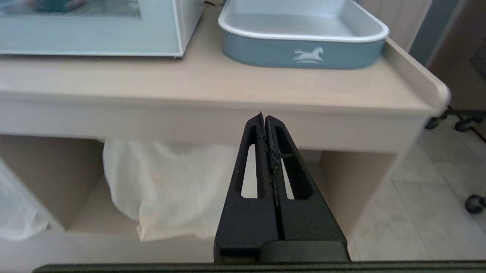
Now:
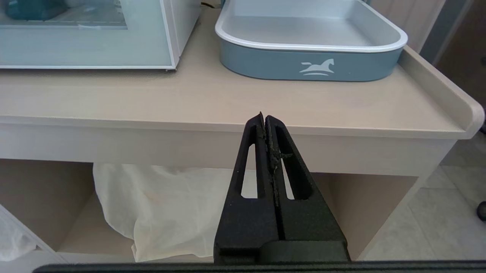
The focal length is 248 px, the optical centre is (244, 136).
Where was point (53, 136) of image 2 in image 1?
[75, 112]
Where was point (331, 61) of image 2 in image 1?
[320, 50]
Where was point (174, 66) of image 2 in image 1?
[181, 54]
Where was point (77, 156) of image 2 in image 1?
[94, 132]
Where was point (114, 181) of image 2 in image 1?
[122, 162]
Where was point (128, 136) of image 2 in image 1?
[141, 112]
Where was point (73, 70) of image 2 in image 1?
[90, 57]
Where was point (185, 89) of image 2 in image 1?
[191, 73]
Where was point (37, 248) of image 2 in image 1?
[48, 227]
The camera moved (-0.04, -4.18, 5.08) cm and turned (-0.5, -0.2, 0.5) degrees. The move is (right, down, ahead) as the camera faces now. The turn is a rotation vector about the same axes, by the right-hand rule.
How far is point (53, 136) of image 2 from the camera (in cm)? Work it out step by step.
In image 1: (75, 112)
Lens distortion: small
With the camera's turn undone = (75, 112) rotated by (0.5, 0.2, -0.5) degrees = (76, 111)
Disparity in y = 111 − 136 = -25 px
Pixels from centre = 111 − 136 = -25 px
Depth = (focal length × move down − pixels from centre × move ahead) / disparity = (248 × (-4.18) − (-25) × 5.08) / (-25) = (-1036.64 − (-127)) / (-25) = -909.64 / (-25) = 36.4 cm
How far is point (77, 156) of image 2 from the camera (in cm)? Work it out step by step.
In image 1: (94, 132)
Lens distortion: small
With the camera's turn undone = (94, 132) rotated by (0.5, 0.2, -0.5) degrees = (95, 131)
Disparity in y = 131 − 156 = -25 px
Pixels from centre = 131 − 136 = -5 px
Depth = (focal length × move down − pixels from centre × move ahead) / disparity = (248 × (-4.18) − (-5) × 5.08) / (-25) = (-1036.64 − (-25.4)) / (-25) = -1011.24 / (-25) = 40.4 cm
